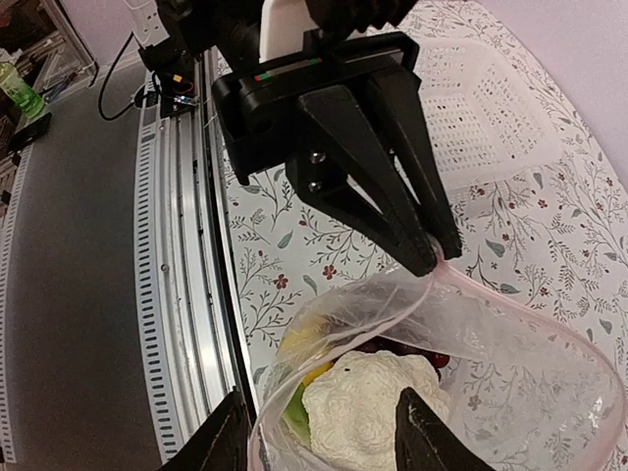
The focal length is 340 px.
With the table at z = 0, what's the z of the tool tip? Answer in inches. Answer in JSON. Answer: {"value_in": 11.8}
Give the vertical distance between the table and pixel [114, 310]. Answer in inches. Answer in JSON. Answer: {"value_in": 0.0}
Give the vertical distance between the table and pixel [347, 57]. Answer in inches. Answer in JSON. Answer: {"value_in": 12.5}
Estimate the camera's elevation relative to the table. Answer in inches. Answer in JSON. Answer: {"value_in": 16.0}
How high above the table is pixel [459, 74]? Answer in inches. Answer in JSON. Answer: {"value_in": 1.6}
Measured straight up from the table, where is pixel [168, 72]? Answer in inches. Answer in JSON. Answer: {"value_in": 2.2}
